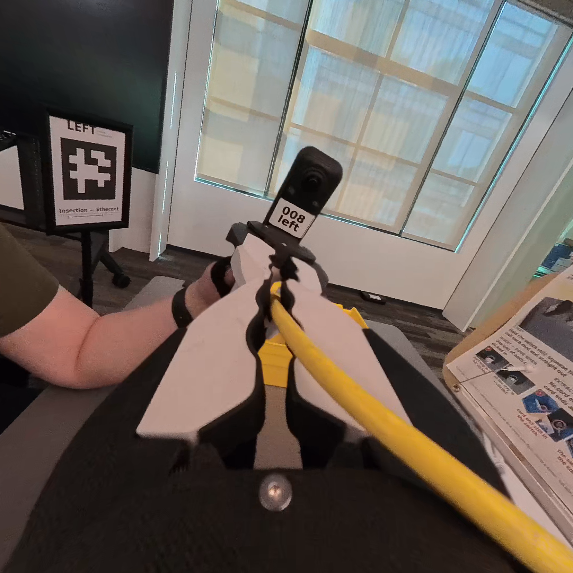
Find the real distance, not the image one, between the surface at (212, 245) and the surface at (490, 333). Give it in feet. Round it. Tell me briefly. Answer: I'd say 9 feet.
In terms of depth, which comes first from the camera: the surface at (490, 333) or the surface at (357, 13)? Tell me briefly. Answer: That would be the surface at (490, 333).
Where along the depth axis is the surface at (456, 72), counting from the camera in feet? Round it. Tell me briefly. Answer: 9 feet, roughly.
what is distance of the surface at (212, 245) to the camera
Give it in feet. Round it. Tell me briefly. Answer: It's roughly 10 feet from the lens.
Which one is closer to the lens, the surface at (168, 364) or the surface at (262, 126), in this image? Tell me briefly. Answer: The nearer one is the surface at (168, 364).
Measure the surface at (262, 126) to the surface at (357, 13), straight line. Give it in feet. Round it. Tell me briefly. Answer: About 4 feet apart.
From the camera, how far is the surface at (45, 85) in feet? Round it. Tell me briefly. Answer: About 4 feet from the camera.
